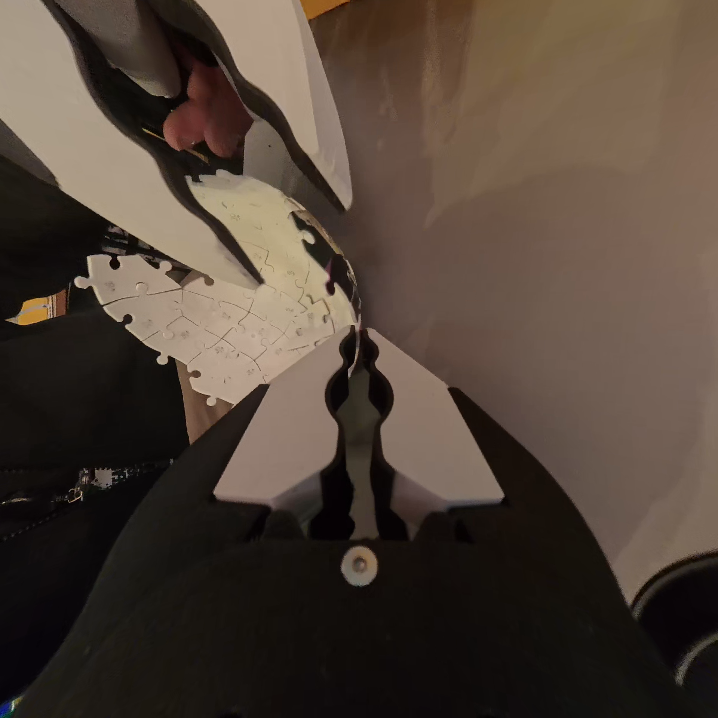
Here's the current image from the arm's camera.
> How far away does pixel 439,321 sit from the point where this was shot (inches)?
approx. 5.7 inches
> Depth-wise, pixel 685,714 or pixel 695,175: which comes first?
pixel 685,714
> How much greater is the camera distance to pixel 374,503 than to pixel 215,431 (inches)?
approx. 3.5 inches
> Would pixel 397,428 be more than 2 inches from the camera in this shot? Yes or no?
yes
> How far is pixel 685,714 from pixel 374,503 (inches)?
approx. 5.4 inches
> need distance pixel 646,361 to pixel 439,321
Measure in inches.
approx. 2.9 inches
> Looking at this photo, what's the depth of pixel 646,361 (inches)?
approx. 3.8 inches
